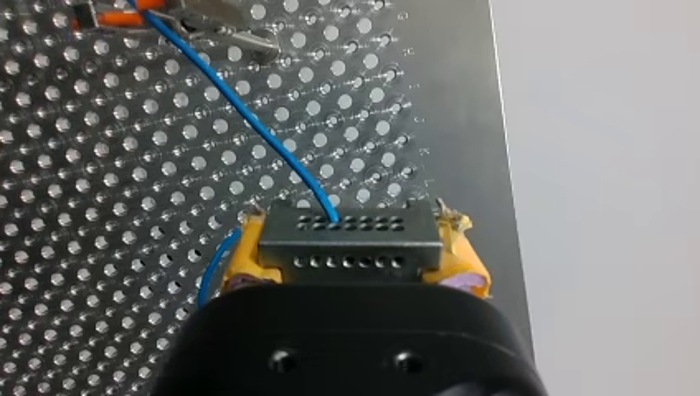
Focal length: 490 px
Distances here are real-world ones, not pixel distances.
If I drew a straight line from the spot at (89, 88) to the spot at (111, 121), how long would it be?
I get 2.4 cm.

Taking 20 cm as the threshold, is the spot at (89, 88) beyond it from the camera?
Yes

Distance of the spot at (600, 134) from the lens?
Approximately 31.1 cm.

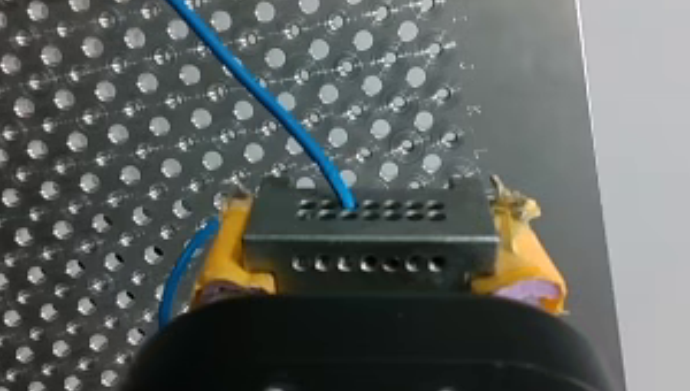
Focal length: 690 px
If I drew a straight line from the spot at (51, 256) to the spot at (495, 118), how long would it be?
I get 22.5 cm.

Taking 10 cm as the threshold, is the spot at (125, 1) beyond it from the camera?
Yes

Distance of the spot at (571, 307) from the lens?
Approximately 32.7 cm.

